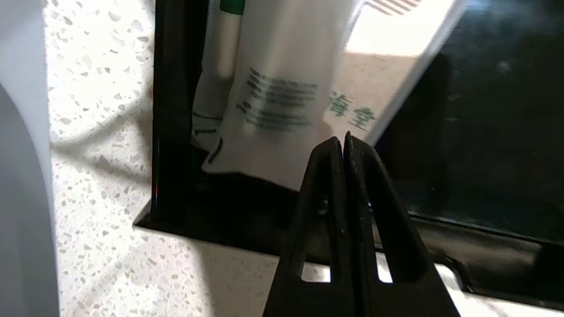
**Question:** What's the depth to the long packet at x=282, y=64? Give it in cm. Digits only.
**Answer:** 14.9

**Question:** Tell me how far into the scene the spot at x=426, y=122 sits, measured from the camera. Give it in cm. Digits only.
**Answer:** 17.2

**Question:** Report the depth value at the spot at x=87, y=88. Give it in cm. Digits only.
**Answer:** 19.7

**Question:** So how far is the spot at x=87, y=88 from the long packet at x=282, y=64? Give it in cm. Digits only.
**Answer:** 9.9

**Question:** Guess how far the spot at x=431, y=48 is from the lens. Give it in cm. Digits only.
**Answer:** 15.5

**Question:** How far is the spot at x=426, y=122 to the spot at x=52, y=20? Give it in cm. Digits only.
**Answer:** 16.2

